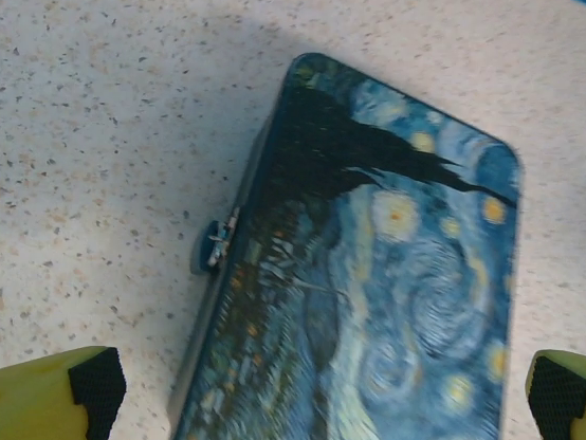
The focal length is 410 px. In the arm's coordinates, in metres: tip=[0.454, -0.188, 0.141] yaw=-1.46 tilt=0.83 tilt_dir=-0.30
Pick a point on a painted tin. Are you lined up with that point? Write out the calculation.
Painted tin: pixel (381, 314)
Where the gripper would land, going straight down: (259, 357)
Gap right in the picture: about 0.048 m
Gap up in the picture: about 0.015 m
Picture right, in the arm's axes = (cos(yaw), sin(yaw)) = (cos(-1.46), sin(-1.46)) = (0.111, -0.994)
Picture up, in the arm's axes = (-sin(yaw), cos(yaw)) = (0.994, 0.111)
Move = gap right * picture right + gap up * picture up = 0.048 * (0.111, -0.994) + 0.015 * (0.994, 0.111) = (0.020, -0.046) m
Goal = tip + move = (0.454, -0.188) + (0.020, -0.046) = (0.474, -0.234) m
Distance to move = sqrt(0.020^2 + (-0.046)^2) = 0.050 m
Lined up (within 0.02 m)? 0.050 >= 0.02, so no
